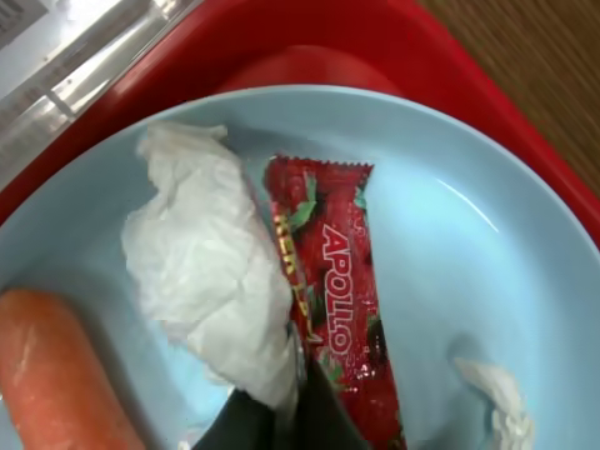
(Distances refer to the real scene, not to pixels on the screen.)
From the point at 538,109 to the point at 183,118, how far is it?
120 mm

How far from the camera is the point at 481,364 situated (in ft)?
0.421

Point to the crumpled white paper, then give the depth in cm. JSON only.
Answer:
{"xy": [208, 270], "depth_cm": 8.3}

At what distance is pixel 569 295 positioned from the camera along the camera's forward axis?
0.123 m

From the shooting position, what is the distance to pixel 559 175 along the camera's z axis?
121mm

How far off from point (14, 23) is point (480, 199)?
0.410 ft

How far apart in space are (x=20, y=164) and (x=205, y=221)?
0.177 ft

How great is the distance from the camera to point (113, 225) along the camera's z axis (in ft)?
0.346

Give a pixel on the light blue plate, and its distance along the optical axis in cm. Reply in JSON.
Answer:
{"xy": [474, 250], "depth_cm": 12.8}

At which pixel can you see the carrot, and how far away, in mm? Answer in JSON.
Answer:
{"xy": [51, 374], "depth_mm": 91}

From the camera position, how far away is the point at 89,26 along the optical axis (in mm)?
101

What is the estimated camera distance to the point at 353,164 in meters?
0.117

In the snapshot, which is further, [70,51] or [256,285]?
[70,51]

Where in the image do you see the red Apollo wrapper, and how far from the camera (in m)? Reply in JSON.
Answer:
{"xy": [338, 288], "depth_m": 0.110}

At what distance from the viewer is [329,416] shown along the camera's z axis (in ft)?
0.205

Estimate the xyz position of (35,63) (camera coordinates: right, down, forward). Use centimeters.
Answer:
(-6.5, -4.0, 9.7)

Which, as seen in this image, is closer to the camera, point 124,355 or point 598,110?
point 124,355

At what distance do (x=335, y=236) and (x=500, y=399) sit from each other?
7.4cm

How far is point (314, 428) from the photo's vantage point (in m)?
0.061

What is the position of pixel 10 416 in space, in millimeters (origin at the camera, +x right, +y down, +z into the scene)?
(-73, 49, 100)
